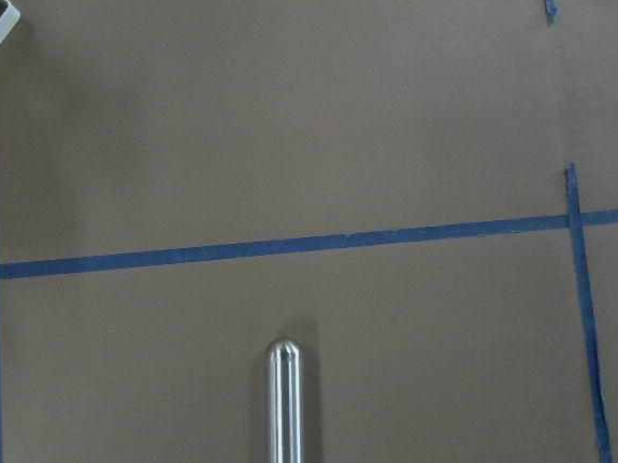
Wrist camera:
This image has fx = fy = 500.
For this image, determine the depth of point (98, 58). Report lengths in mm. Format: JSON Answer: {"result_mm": 339}
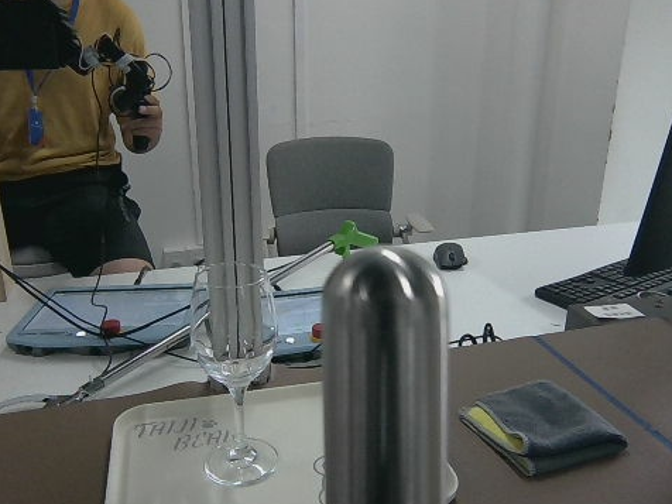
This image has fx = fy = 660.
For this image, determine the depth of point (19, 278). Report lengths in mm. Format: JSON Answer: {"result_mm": 1118}
